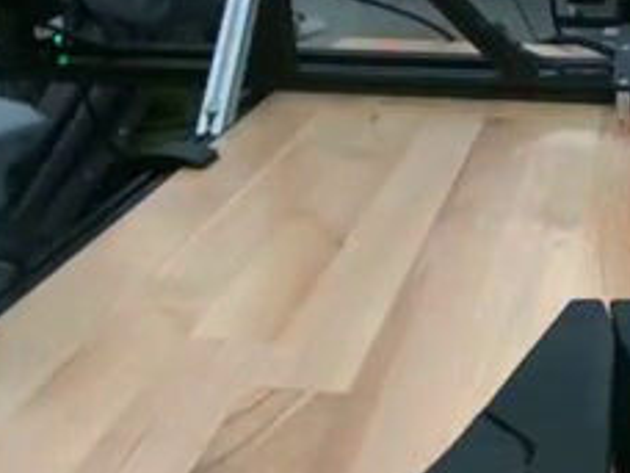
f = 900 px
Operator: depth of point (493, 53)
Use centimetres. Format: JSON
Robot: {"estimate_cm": 73.3}
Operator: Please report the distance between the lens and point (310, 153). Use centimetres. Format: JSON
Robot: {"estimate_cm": 66.2}
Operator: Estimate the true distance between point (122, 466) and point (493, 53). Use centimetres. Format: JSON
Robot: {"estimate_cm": 47.9}
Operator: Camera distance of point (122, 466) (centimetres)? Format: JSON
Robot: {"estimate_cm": 38.1}
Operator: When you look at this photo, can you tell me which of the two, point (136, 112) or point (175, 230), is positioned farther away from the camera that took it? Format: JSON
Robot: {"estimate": "point (136, 112)"}
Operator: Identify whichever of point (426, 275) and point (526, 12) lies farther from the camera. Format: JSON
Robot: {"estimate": "point (526, 12)"}
